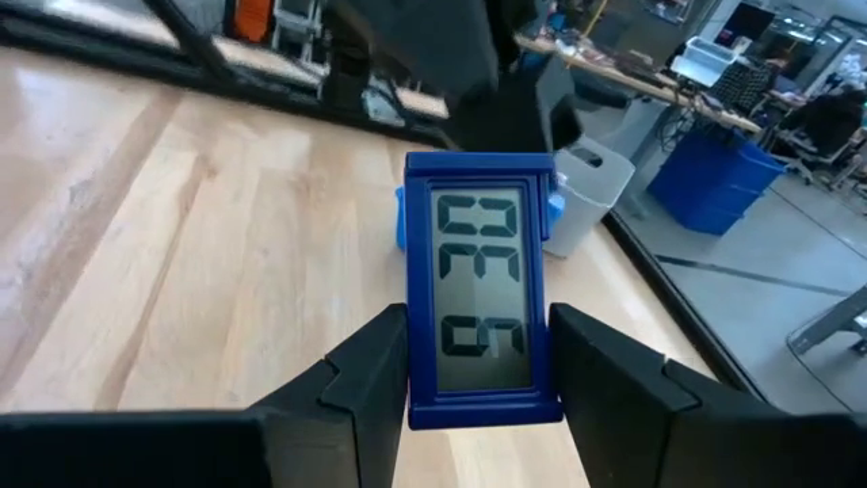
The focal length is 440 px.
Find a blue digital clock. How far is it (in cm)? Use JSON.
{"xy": [477, 290], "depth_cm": 9.9}
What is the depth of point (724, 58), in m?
2.36
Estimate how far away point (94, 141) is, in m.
0.37
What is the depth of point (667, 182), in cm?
317.7
